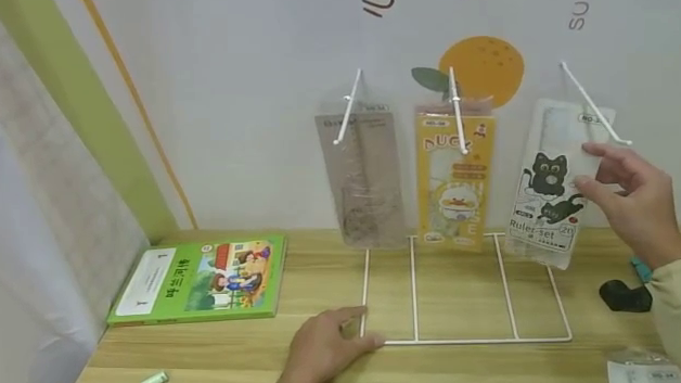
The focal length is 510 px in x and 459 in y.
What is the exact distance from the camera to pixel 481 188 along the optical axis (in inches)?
22.51

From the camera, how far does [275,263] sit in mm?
725

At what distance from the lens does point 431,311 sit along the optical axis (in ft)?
2.115

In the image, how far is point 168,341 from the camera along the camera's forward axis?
642 millimetres

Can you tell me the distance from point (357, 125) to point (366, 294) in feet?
0.871

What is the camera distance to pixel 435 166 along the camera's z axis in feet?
1.868

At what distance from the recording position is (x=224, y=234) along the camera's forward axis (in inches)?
31.47

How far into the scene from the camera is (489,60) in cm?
56.5

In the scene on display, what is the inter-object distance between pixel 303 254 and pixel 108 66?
364mm

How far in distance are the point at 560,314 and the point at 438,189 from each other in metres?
0.236

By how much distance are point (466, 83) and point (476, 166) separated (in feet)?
0.358

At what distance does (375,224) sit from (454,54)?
9.39 inches

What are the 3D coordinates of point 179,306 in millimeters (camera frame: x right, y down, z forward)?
(-211, 169, 675)

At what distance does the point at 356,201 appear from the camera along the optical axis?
618 mm

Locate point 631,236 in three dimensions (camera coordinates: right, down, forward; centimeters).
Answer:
(28.1, 4.7, 46.5)

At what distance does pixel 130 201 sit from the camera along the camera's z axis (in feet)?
2.383

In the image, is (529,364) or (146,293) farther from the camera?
(146,293)

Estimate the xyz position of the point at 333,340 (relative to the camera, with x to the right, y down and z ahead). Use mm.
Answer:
(-7, 180, 540)

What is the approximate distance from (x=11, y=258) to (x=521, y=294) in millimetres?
590
